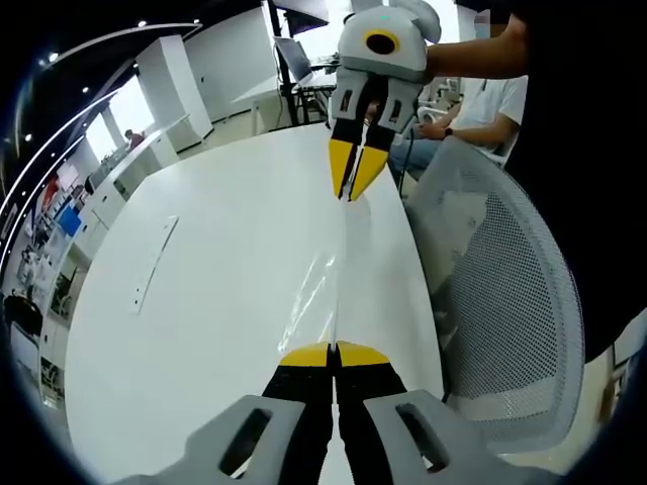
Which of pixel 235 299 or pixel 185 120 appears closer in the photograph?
pixel 235 299

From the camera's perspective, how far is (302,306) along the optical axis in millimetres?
300

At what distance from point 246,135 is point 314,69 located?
6.440 ft

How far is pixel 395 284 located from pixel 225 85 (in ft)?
16.023

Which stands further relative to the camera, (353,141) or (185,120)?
(185,120)

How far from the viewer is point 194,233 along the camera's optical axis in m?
0.436

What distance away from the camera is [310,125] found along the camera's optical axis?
0.725m

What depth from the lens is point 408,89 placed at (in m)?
0.143

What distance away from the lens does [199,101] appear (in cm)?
289.6

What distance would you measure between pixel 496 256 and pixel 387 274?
0.541 ft

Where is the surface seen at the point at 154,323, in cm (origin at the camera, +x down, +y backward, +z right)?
(16.3, -29.8, -35.0)

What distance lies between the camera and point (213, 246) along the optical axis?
402mm

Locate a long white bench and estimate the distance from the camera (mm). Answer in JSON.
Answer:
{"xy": [222, 293], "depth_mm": 329}

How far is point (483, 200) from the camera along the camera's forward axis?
239 millimetres

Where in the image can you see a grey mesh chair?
(505, 303)

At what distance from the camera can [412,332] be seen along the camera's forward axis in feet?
0.830

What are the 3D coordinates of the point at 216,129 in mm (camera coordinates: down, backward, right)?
(-2292, -3492, -2295)

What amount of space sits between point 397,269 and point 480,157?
216 mm

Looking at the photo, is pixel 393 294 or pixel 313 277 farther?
pixel 313 277
